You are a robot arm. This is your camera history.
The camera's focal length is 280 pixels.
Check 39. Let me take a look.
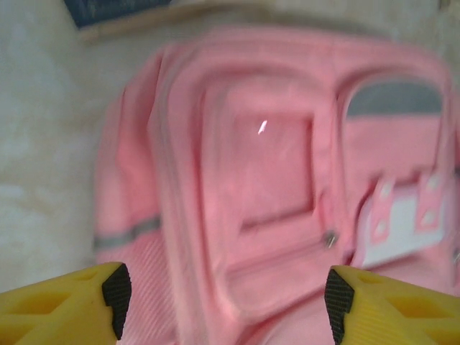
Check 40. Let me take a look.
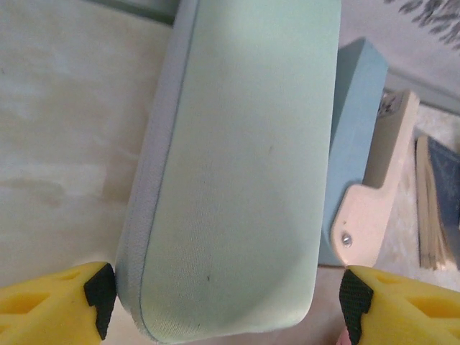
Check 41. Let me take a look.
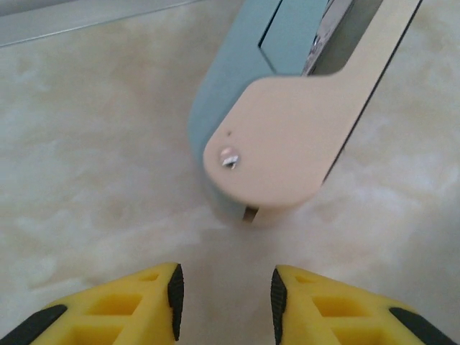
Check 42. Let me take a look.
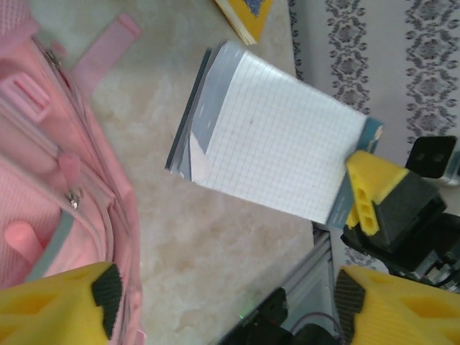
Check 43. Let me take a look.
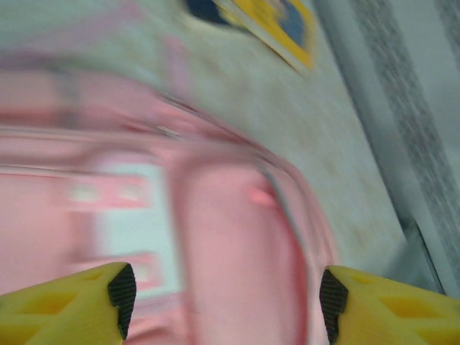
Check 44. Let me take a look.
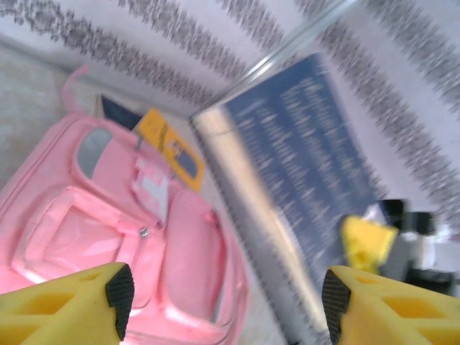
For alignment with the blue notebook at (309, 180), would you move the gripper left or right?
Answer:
right
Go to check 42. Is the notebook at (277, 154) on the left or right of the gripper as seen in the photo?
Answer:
right
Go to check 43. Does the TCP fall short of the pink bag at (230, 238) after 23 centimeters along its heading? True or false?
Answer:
false
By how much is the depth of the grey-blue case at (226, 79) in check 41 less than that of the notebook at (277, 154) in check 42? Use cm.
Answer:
10.6 centimeters
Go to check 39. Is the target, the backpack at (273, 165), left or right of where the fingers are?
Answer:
right
